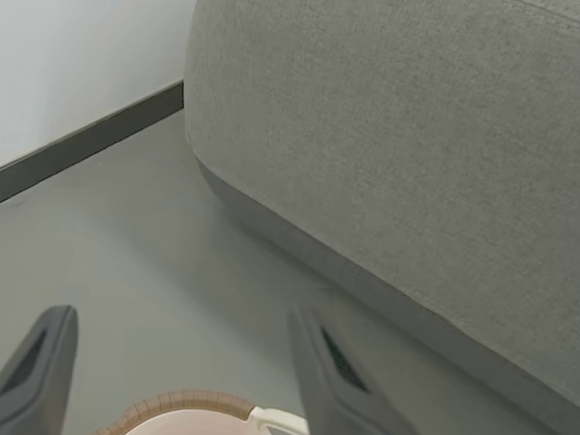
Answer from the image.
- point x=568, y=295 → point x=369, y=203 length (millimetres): 151
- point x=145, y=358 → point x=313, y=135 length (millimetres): 276
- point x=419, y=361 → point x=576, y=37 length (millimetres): 338
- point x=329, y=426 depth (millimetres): 85
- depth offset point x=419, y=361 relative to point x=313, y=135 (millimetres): 113
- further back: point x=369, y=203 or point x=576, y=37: point x=369, y=203
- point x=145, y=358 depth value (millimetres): 520
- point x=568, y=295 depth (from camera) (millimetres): 373
